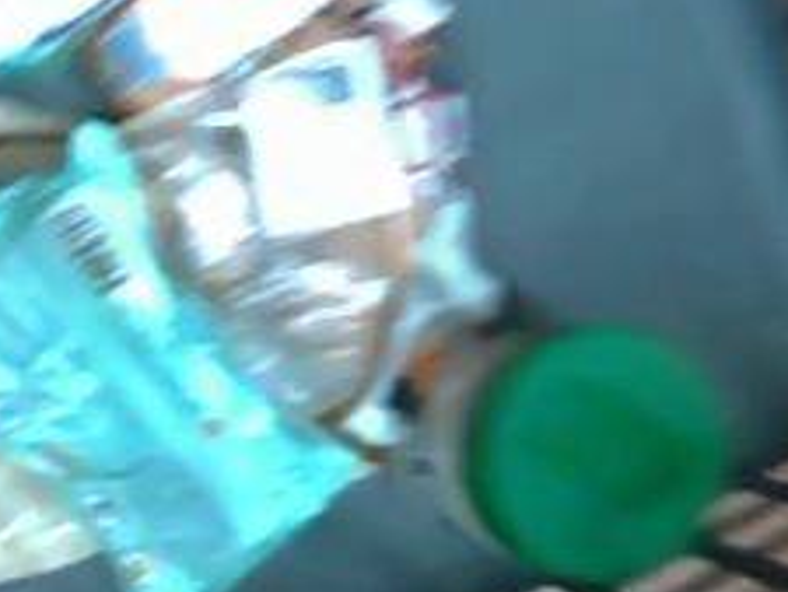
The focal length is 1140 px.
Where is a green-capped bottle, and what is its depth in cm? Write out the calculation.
Position in the image: (593, 450)
Edges: (530, 569), (660, 341)
Span in the image = √((660 − 530)² + (569 − 341)²) = 262 px
Physical span ≈ 6.7 cm
Distance = focal length × physical span ÷ span in the image = 1140 × 6.7 ÷ 262 = 29.2 cm
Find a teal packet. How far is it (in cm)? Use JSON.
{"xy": [106, 394], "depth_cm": 30.5}
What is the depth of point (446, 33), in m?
0.36
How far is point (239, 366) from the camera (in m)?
0.32
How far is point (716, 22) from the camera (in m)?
0.38
